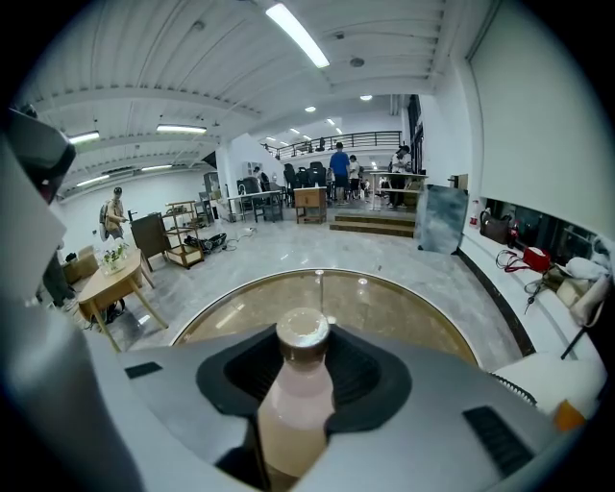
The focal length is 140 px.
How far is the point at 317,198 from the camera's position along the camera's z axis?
2.70 meters

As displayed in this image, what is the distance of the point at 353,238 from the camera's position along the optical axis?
203.0cm

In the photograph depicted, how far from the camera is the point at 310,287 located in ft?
1.41

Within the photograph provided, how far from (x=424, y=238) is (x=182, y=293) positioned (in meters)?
2.62

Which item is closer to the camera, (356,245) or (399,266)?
(399,266)

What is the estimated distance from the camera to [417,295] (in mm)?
306

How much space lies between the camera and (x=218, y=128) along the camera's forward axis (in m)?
2.80

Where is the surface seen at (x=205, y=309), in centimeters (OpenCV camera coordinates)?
(-25.8, 14.6, 31.2)

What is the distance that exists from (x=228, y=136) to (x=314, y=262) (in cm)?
468.5

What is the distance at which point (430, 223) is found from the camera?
1.37 meters

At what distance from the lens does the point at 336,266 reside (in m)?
1.35

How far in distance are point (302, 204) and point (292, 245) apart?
52.25 inches

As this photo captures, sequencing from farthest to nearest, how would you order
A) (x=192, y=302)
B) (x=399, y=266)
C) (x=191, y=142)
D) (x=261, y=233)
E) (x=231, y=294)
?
(x=191, y=142) → (x=261, y=233) → (x=399, y=266) → (x=192, y=302) → (x=231, y=294)

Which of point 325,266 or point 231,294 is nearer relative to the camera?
point 231,294

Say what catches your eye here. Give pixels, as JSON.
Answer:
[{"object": "bottle", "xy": [295, 384]}]

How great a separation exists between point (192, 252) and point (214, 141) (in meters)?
4.01

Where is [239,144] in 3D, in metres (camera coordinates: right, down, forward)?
(-2.240, -3.612, 3.975)

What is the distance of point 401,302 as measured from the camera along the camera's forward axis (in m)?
0.33
